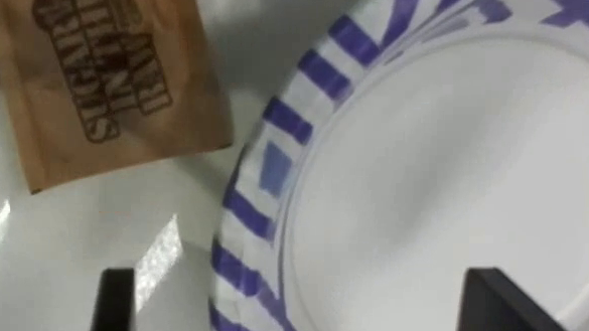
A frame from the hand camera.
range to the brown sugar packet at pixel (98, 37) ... 6.3 in.
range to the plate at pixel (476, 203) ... 8.4 in.
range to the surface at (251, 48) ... 7.1 in.
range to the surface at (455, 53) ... 7.8 in.
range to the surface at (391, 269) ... 8.3 in.
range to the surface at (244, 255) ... 6.1 in.
